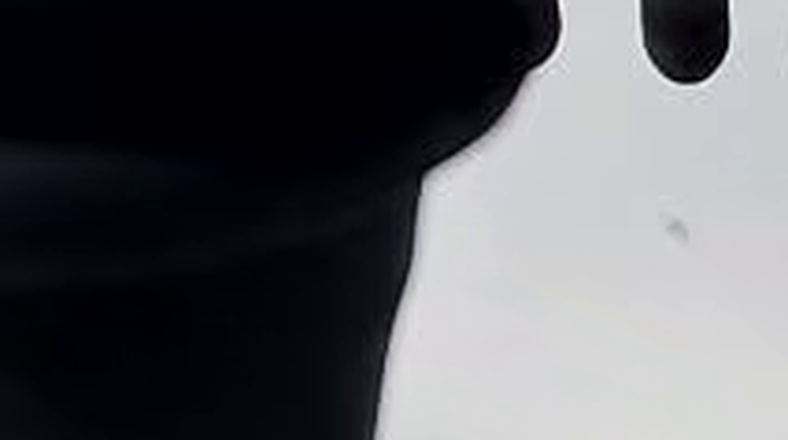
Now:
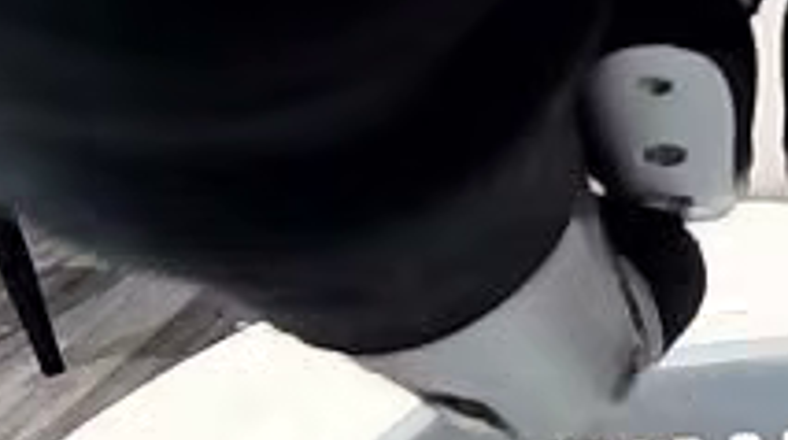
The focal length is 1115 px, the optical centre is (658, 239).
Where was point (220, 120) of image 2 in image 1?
on the gripper
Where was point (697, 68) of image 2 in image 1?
moved
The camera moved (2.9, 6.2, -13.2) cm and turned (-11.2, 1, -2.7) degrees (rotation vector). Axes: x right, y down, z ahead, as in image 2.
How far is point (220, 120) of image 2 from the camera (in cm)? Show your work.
Match in image 1: it moves with the camera, so can't triangulate
Estimated depth: about 6.3 cm
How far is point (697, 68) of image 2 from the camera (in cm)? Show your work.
Match in image 1: it moved, so can't triangulate
Estimated depth: about 8.5 cm
